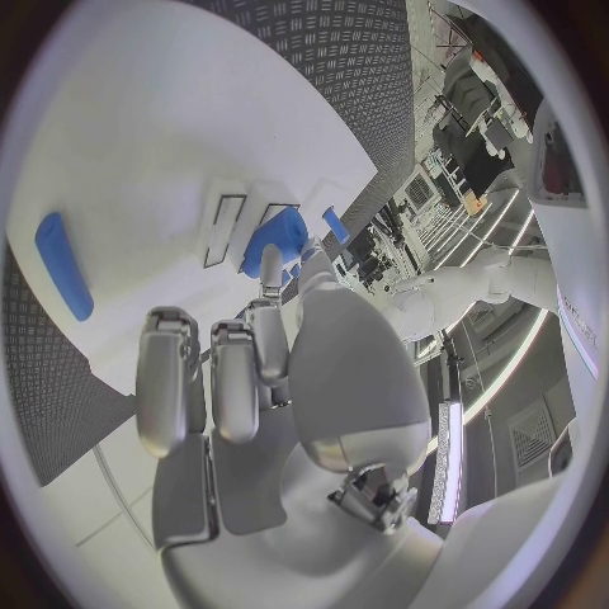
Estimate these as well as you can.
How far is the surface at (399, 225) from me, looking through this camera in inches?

25.6 inches.

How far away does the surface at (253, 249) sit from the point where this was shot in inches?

5.0 inches.

